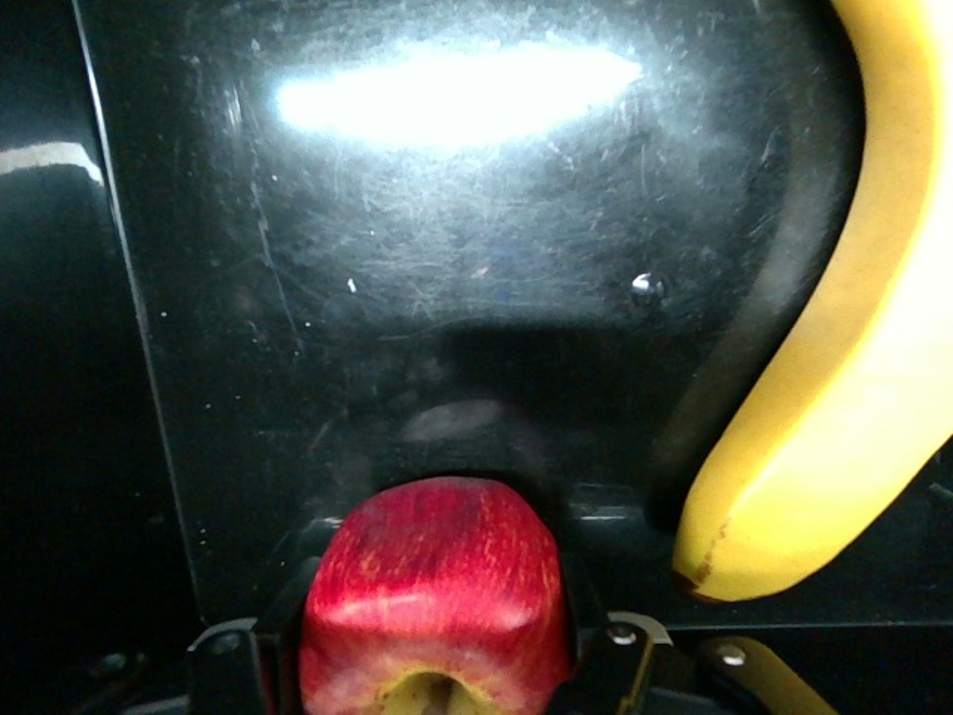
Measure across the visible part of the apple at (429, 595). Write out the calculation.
Real span ≈ 5.6 cm
Opposite edges: (308, 595), (563, 595)
Apparent span = 563 − 308 = 255 px
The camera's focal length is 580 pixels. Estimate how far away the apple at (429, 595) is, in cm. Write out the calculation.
Distance = focal length × real span ÷ apparent span = 580 × 5.6 ÷ 255 = 12.7 cm
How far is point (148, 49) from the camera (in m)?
0.151
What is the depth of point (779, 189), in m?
0.151
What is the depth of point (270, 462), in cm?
17.7
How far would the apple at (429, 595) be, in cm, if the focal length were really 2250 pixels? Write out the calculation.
Distance = focal length × real span ÷ apparent span = 2250 × 5.6 ÷ 255 = 49.4 cm
